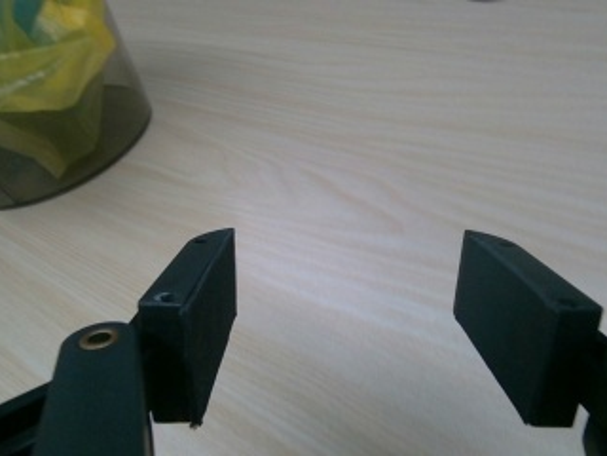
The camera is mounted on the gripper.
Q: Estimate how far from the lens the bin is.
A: Estimated at 238 mm.
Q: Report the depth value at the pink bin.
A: I can't answer that: there isn't a pink bin in the photo.
